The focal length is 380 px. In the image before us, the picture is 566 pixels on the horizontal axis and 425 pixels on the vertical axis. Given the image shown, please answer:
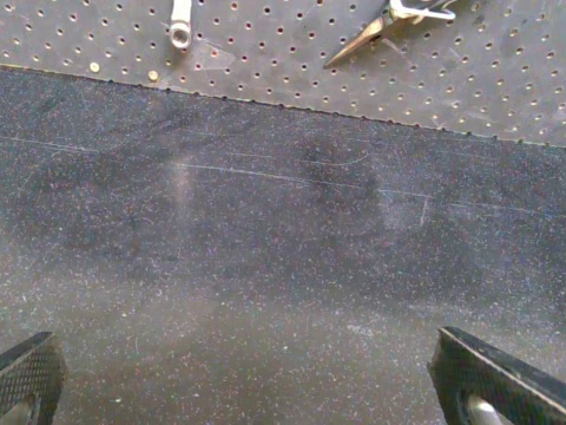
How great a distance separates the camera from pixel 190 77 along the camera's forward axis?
1.097 ft

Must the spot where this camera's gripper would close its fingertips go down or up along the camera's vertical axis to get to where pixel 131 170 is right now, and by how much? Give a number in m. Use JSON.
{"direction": "up", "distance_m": 0.067}

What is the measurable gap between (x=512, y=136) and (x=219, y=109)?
27.7 cm

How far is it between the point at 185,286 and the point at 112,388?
0.219 feet

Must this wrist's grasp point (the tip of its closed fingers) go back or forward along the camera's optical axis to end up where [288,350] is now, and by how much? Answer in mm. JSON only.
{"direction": "forward", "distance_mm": 115}

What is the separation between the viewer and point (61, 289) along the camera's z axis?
20.2cm

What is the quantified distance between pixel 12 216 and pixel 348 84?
284 mm

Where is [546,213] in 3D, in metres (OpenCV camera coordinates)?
(0.207, 0.001, 0.328)

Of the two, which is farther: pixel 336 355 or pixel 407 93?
pixel 407 93

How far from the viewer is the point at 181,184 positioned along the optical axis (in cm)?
27.3

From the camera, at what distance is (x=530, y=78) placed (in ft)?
1.14

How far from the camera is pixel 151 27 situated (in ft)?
0.99

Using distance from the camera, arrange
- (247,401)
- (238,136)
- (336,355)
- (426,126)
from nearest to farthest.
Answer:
1. (247,401)
2. (336,355)
3. (238,136)
4. (426,126)

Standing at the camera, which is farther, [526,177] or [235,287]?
[526,177]

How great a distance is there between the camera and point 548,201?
338 mm

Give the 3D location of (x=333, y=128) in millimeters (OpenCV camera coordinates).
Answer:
(44, -76, 352)

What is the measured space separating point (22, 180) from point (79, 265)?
8.5 cm

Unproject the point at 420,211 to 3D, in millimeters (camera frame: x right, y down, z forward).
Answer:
(103, 0, 303)

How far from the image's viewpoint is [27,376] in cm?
7.9

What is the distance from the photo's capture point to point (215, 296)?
0.727 feet

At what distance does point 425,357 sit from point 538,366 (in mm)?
67

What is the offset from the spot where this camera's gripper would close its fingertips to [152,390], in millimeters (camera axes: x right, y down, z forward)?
(-53, 52, 85)

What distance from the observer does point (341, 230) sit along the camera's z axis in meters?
0.28

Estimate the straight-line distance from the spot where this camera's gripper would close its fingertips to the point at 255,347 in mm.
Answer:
118

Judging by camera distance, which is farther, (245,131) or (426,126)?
(426,126)

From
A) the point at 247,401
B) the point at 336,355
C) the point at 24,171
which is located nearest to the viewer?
the point at 247,401

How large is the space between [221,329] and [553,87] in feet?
1.14
